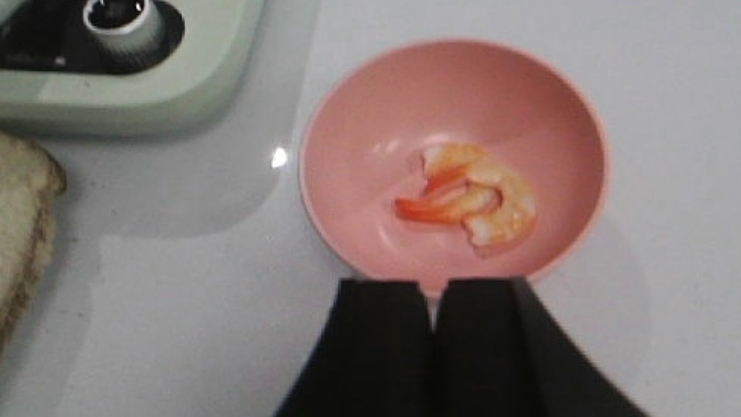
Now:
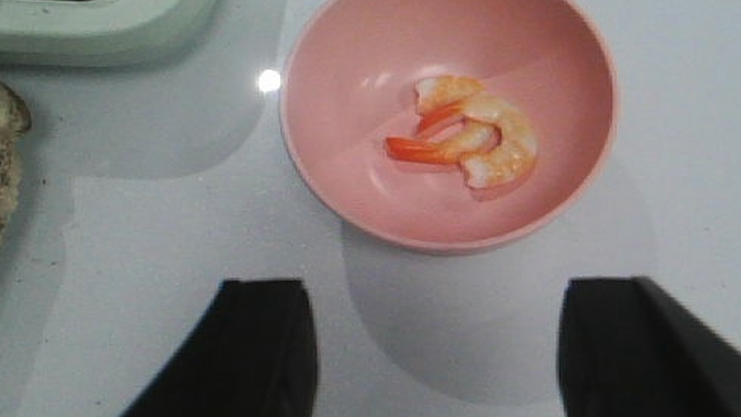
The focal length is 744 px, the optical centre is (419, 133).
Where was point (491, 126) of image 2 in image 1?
[493, 189]
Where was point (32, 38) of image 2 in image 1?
[75, 107]
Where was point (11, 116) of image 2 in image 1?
[50, 177]
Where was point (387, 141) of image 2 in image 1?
[395, 203]
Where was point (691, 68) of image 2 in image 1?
[677, 140]
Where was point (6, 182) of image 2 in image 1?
[43, 238]
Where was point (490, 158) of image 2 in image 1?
[492, 218]
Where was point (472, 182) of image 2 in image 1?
[475, 240]
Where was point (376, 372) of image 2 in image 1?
out of view
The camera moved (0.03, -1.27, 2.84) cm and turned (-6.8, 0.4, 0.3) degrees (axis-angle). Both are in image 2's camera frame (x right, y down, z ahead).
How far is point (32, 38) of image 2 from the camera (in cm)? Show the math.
Same point in image 1: (75, 107)
Lens distortion: small
Without the rotation = (75, 107) rotated by (6.8, -0.4, -0.3) degrees = (64, 19)
Parallax in x = 64 - 32 = 32 px
Pixels from centre = 64 - 419 = -355 px
Depth = (focal length * move right - pixels from centre * move ahead) / parallax = (744 * 0.03 - (-355) * 2.84) / 32 = (22.32 - (-1008.2)) / 32 = 1030.52 / 32 = 32.2 cm
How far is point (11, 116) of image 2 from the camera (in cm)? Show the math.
Same point in image 1: (50, 177)
Lens distortion: small
Without the rotation = (50, 177) rotated by (6.8, -0.4, -0.3) degrees = (44, 91)
Parallax in x = 44 - 11 = 33 px
Pixels from centre = 44 - 419 = -375 px
Depth = (focal length * move right - pixels from centre * move ahead) / parallax = (744 * 0.03 - (-375) * 2.84) / 33 = (22.32 - (-1065)) / 33 = 1087.32 / 33 = 32.9 cm
